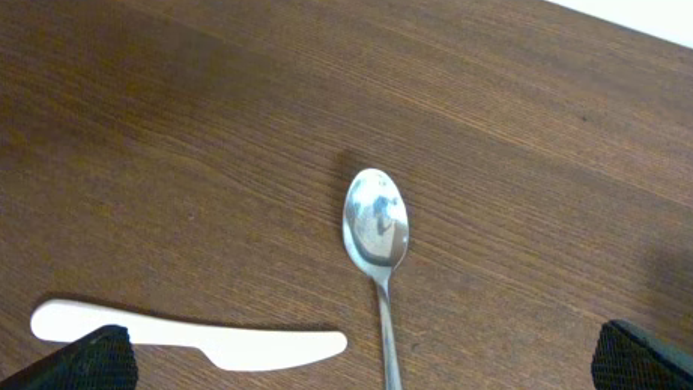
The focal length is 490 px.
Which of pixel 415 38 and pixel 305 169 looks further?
pixel 415 38

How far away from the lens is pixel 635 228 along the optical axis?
1.035 feet

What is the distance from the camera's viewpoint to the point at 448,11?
0.39 metres

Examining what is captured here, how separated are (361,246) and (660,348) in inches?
8.88

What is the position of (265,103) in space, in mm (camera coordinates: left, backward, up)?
(58, -352, 66)

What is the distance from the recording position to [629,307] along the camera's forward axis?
0.29 m

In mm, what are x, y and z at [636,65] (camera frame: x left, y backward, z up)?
(-230, -371, 102)

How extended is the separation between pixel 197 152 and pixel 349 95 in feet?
0.37

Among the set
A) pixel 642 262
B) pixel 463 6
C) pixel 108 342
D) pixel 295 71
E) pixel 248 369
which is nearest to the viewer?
pixel 108 342

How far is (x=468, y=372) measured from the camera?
28.0 centimetres

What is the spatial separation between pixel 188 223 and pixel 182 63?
12.8cm

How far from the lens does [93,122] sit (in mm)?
344

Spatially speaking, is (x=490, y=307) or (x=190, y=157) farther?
(x=190, y=157)

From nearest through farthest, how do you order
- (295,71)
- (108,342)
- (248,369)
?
1. (108,342)
2. (248,369)
3. (295,71)

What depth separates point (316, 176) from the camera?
1.080 ft

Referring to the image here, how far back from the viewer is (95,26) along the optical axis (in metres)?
0.38

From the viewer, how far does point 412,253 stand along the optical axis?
308 millimetres

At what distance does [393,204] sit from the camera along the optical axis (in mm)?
298

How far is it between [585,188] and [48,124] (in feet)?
1.22

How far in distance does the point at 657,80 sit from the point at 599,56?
0.05 m

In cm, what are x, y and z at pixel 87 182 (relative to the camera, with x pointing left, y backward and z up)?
(16.8, -32.5, 0.8)

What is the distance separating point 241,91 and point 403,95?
0.389 feet

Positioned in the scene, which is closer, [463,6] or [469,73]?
[469,73]
